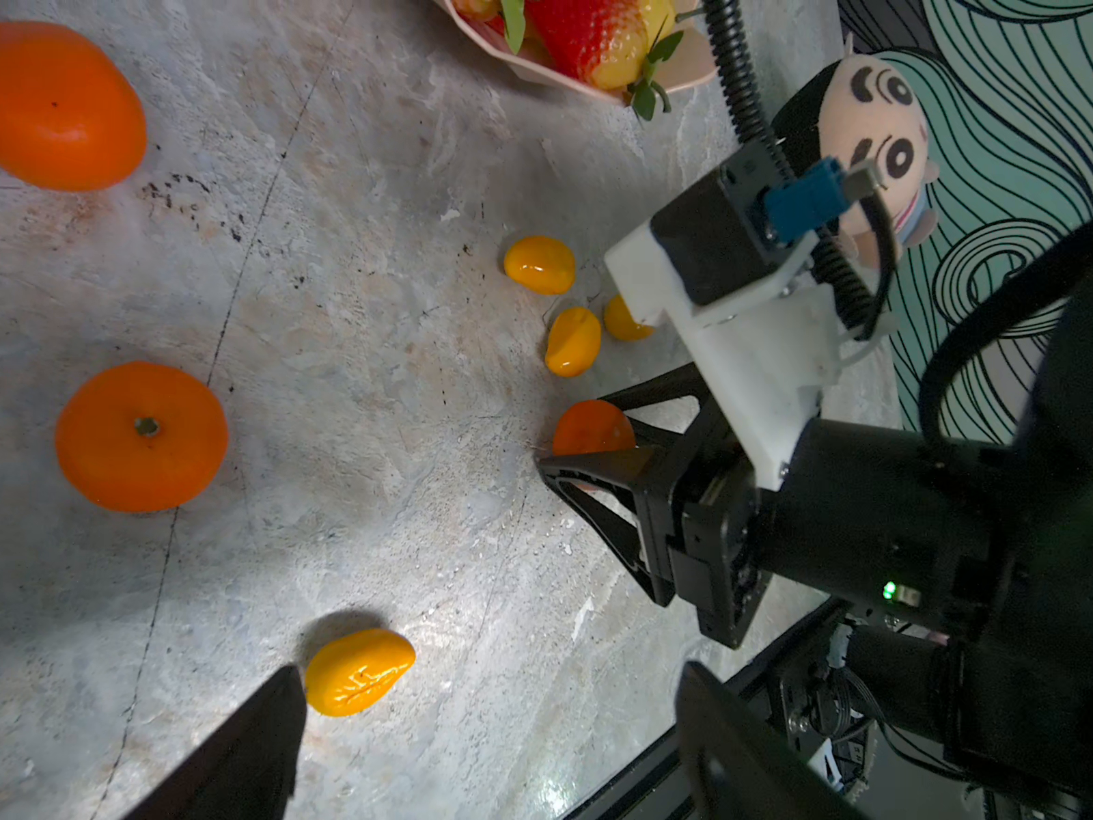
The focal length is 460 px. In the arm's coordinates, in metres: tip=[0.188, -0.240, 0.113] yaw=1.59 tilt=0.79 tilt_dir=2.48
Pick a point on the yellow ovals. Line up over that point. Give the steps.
Yellow ovals: at (571, 341)
Going straight down, the gripper lands at: (351, 583)
Error right in the picture ≈ 0.100 m
Error up in the picture ≈ 0.102 m
Picture right, in the arm's axes = (cos(yaw), sin(yaw)) = (cos(1.59), sin(1.59)) = (-0.019, 1.000)
Picture up, in the arm's axes = (-sin(yaw), cos(yaw)) = (-1.000, -0.019)
Move = error right × picture right + error up × picture up = 0.100 × (-0.019, 1.000) + 0.102 × (-1.000, -0.019) = (-0.104, 0.098) m
Target = tip + move = (0.188, -0.240) + (-0.104, 0.098) = (0.084, -0.142) m
Length of the move = √((-0.104)² + 0.098²) = 0.143 m
Lined up already (within 0.02 m)? 0.143 ≥ 0.02, so no
